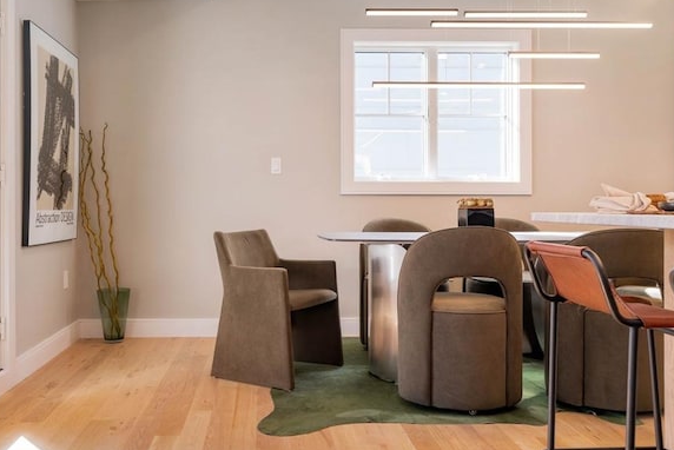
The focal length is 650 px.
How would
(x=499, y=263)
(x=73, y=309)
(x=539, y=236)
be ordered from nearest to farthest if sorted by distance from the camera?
(x=499, y=263) < (x=539, y=236) < (x=73, y=309)

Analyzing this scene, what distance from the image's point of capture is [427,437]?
257 cm

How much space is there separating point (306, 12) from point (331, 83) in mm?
539

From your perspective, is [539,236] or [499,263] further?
[539,236]

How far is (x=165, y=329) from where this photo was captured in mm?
4620

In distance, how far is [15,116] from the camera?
3.39 metres

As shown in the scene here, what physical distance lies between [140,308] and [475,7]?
10.7 ft

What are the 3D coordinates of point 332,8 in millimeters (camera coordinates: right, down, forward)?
(-30, -1561, 4659)

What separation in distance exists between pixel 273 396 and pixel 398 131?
2417 mm

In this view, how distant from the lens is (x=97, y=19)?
458cm

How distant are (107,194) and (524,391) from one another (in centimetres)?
307

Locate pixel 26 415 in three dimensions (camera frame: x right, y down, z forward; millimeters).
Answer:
(-1359, 833, 2828)

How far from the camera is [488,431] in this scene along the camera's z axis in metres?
2.65

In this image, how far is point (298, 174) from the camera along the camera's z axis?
4.67 meters

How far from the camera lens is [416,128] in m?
4.84

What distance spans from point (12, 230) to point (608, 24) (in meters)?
3.31

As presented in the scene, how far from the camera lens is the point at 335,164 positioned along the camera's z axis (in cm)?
467

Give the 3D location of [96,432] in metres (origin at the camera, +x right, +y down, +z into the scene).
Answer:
(-0.97, 0.83, 2.60)

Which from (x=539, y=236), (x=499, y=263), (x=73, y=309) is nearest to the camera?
(x=499, y=263)

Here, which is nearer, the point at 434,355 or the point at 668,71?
the point at 434,355

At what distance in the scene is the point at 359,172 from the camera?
4.78 meters

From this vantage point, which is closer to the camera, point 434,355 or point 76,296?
point 434,355

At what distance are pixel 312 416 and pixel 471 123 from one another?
2.81 meters
